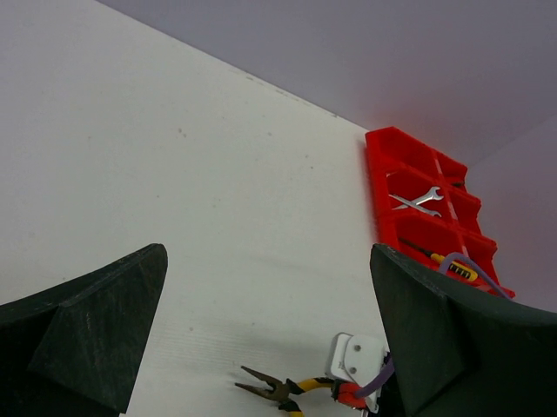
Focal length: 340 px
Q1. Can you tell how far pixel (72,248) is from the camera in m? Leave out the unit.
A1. 0.390

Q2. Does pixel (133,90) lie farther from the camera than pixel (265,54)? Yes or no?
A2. No

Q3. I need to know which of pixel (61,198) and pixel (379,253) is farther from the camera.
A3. pixel (61,198)

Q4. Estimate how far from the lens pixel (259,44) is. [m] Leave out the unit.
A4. 0.674

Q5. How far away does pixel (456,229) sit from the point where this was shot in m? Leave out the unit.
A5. 0.714

